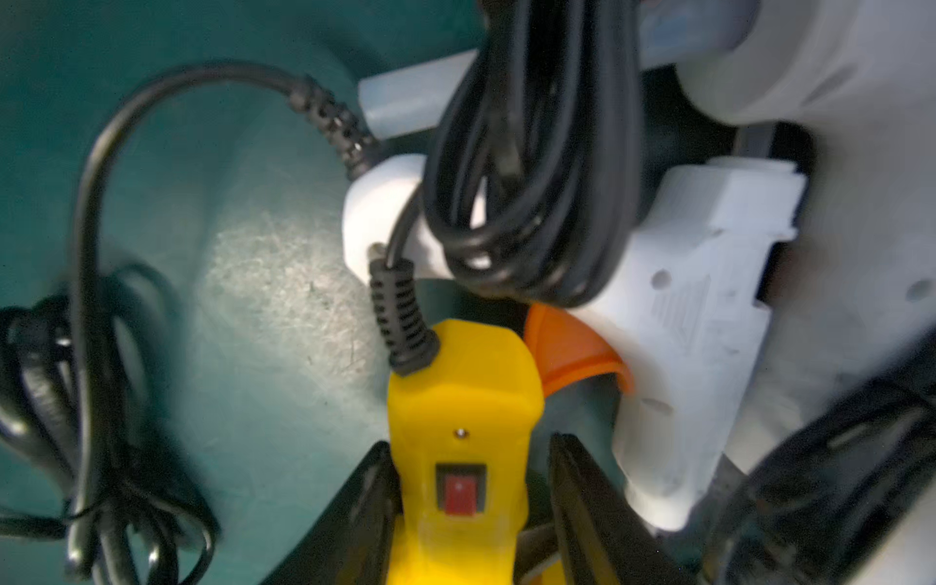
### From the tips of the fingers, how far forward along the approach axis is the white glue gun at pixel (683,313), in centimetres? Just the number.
0.5

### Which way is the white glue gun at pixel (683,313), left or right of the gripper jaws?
right

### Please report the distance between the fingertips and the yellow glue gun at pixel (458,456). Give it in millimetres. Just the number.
30

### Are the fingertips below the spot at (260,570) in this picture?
no

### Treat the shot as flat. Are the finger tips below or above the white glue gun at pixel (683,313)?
below

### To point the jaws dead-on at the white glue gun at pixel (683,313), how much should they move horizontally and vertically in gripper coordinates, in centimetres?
4.7 to the right and 4.6 up

